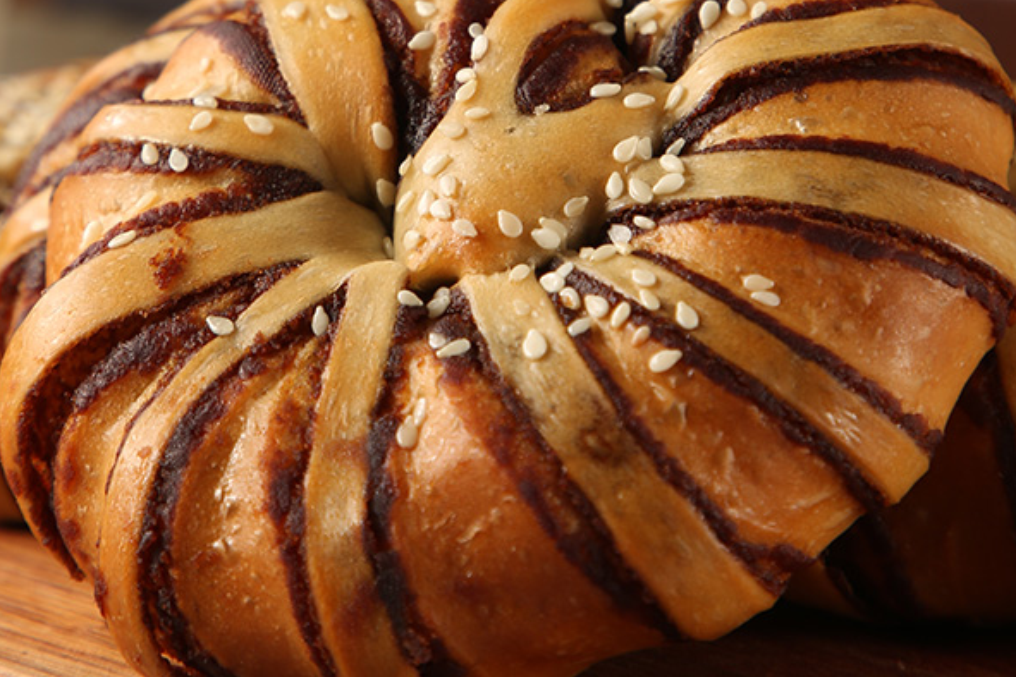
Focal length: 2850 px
Question: From the camera, how far is the bread ring at (502, 282) in inches?
Answer: about 12.0 inches

